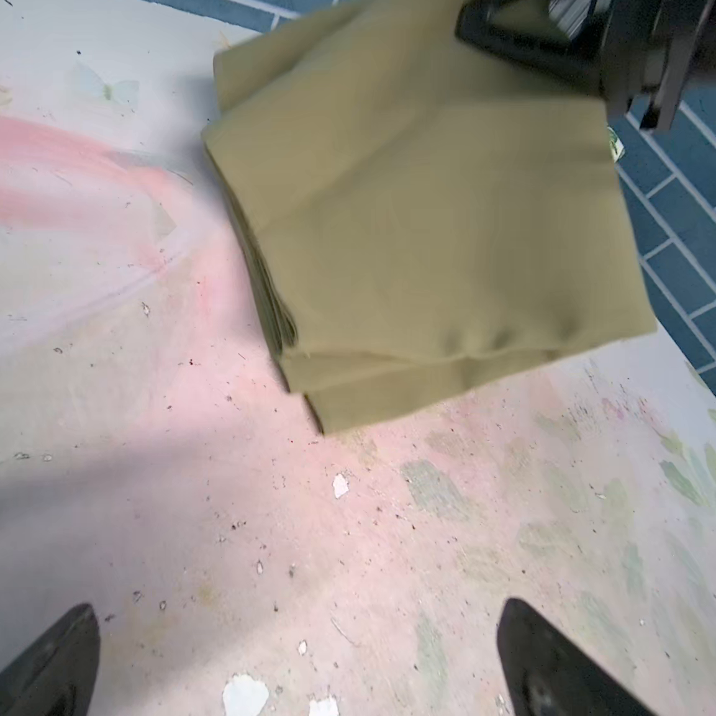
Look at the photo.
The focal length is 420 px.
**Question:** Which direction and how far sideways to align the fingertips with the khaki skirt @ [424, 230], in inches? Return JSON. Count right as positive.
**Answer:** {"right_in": 2.5}

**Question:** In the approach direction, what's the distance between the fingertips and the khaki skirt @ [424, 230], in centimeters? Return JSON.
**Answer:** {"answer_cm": 15.7}

